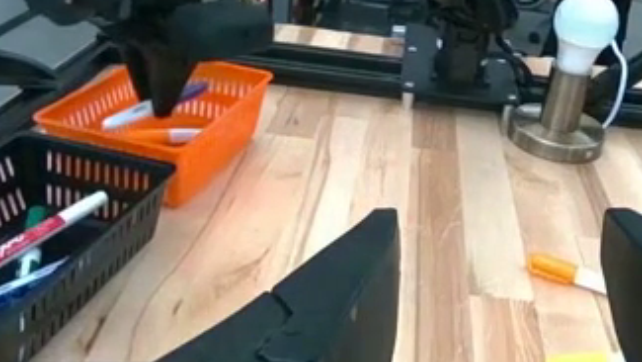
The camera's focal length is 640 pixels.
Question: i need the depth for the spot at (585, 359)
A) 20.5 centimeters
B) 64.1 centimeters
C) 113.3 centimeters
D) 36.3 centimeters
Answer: D)

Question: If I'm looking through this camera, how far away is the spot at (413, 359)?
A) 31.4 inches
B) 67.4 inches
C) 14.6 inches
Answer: C)

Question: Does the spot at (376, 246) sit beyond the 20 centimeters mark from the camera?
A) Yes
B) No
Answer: B)

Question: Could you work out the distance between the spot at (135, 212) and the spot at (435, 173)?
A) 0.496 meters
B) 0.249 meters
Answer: B)

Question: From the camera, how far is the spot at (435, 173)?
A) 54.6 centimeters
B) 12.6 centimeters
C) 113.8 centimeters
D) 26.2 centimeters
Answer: A)

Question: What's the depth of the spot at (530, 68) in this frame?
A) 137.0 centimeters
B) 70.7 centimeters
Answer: B)

